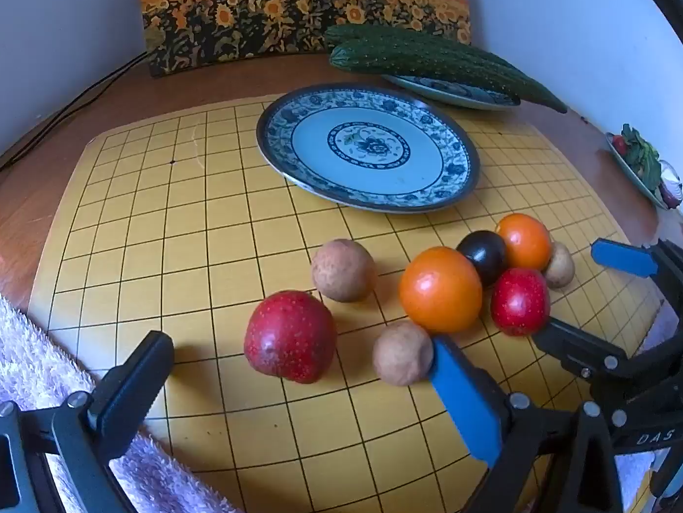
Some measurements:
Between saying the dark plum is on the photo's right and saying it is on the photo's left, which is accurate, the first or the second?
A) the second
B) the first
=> B) the first
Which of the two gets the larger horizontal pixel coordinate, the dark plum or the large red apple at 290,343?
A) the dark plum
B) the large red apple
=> A) the dark plum
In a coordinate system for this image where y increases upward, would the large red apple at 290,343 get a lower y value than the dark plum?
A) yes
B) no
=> A) yes
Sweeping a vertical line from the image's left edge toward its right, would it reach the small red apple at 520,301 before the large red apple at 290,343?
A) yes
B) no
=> B) no
